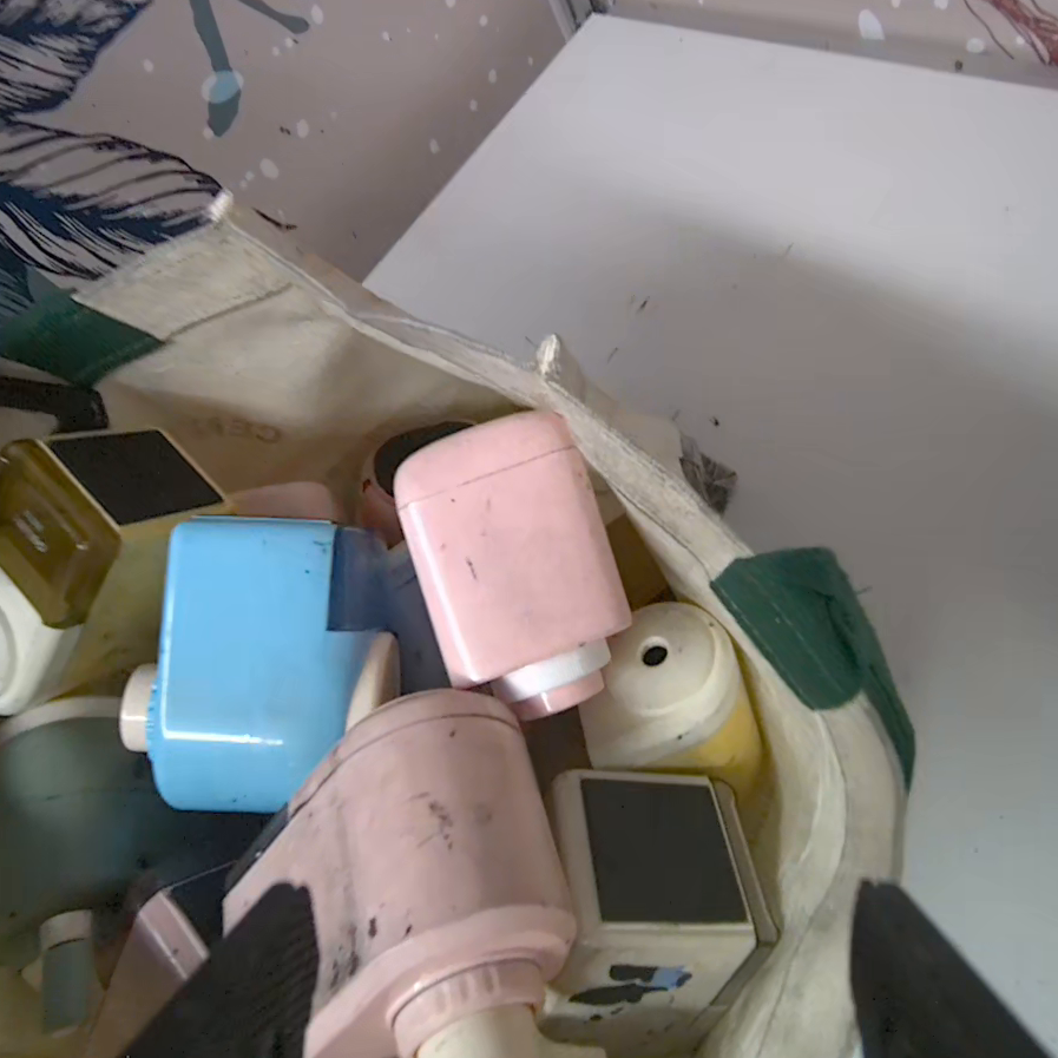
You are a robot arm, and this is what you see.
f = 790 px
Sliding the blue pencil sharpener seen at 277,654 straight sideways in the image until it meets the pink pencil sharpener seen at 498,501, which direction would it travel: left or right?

right

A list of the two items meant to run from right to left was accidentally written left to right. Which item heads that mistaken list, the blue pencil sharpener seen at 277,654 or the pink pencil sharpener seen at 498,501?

the blue pencil sharpener

